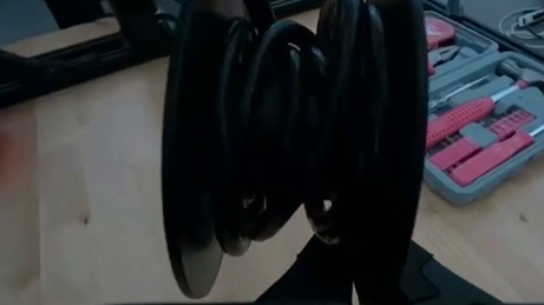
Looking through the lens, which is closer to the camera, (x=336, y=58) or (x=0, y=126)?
(x=336, y=58)

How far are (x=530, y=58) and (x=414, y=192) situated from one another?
429 mm

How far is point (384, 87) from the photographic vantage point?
0.236 ft

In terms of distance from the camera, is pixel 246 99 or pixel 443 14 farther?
pixel 443 14

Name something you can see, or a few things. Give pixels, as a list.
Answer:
- thin black cable (280,134)

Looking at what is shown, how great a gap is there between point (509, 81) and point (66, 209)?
45.5 centimetres

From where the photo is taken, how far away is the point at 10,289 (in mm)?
320

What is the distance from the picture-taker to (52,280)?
0.32m

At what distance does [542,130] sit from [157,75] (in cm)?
44.4

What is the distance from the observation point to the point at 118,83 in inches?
20.32

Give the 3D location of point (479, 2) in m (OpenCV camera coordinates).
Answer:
(1.271, -0.920, 2.209)

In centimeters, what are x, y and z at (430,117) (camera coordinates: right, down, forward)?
(15.6, -3.5, 36.3)

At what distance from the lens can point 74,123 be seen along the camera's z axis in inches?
18.36

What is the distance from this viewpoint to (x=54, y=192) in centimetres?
39.0

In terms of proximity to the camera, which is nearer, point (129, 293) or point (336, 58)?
point (336, 58)

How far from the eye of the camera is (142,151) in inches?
16.34

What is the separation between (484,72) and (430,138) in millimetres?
132

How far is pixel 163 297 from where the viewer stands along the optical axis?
0.959 ft
